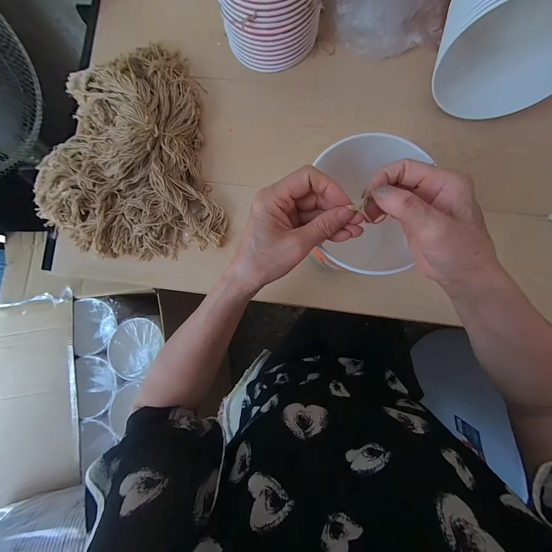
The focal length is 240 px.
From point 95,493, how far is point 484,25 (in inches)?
29.01

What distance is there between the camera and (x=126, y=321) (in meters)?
0.689

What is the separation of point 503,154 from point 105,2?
796mm

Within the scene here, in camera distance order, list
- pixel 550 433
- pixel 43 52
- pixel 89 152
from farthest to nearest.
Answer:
1. pixel 43 52
2. pixel 89 152
3. pixel 550 433

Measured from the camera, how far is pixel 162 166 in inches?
15.17

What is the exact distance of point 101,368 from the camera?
68.6 cm

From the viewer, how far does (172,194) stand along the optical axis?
391mm

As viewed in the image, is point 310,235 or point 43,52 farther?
point 43,52

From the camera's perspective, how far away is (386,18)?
38.0 cm

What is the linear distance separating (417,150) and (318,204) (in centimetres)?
14.8

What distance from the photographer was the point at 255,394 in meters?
0.480

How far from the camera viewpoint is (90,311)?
0.711 m

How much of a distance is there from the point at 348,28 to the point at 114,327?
33.35 inches

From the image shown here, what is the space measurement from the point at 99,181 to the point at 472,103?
2.026 ft

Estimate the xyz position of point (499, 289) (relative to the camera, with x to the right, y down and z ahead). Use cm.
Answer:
(19.2, 1.1, 20.7)

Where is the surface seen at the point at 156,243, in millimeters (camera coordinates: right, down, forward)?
(-204, -56, 411)

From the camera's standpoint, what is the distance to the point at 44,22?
612 mm

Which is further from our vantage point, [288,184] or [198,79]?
[198,79]

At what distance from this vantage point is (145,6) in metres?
0.469

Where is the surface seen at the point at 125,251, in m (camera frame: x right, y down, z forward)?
(-0.259, -0.042, 0.414)

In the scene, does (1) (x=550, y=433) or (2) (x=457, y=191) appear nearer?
(2) (x=457, y=191)

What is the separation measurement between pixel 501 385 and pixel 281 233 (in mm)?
325

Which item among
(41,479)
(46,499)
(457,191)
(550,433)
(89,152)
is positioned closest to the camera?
(457,191)
